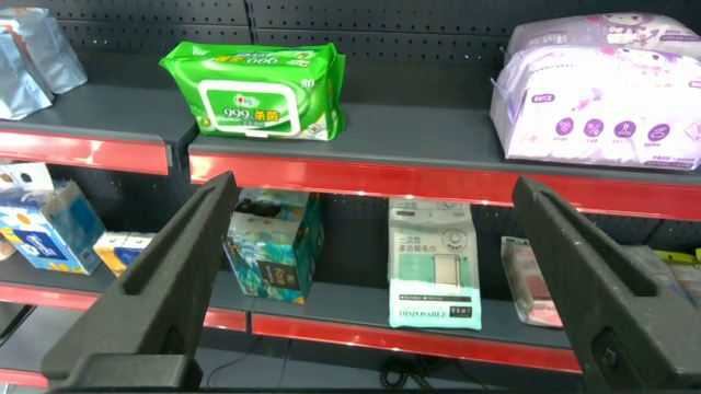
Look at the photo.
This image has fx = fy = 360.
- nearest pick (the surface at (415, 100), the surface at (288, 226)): the surface at (415, 100)
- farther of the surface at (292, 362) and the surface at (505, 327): the surface at (292, 362)
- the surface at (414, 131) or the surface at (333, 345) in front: the surface at (414, 131)
